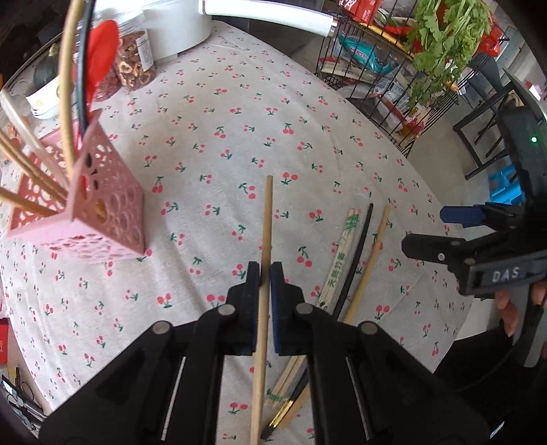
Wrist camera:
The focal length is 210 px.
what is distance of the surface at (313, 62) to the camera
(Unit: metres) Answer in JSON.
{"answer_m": 0.810}

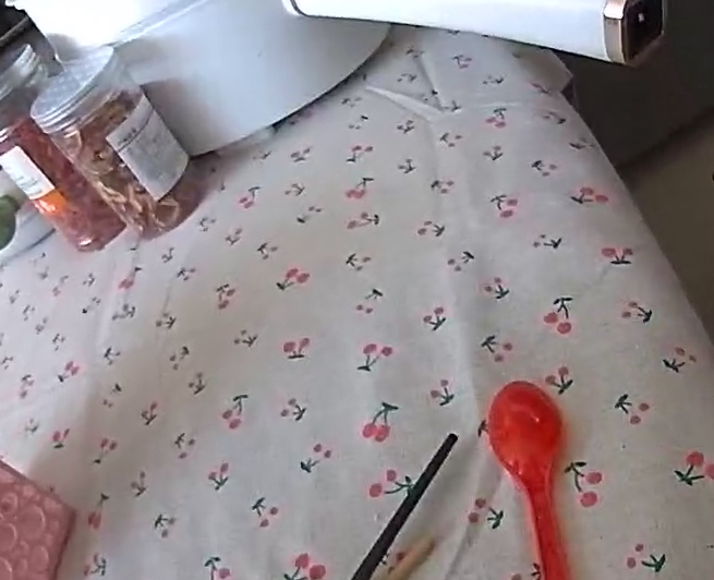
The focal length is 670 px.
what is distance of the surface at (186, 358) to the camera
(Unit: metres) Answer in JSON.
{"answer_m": 0.342}

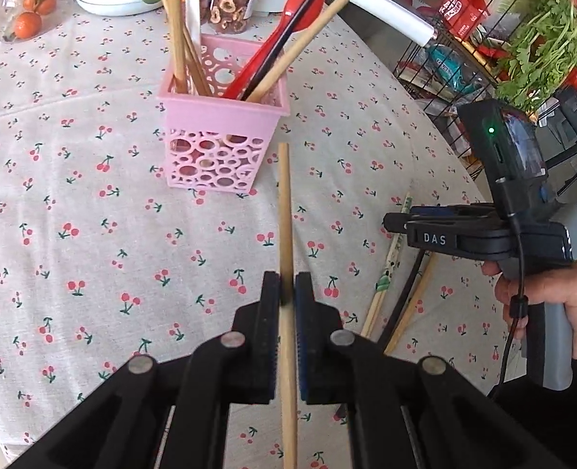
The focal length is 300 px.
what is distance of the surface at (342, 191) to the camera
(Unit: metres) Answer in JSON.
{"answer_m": 0.279}

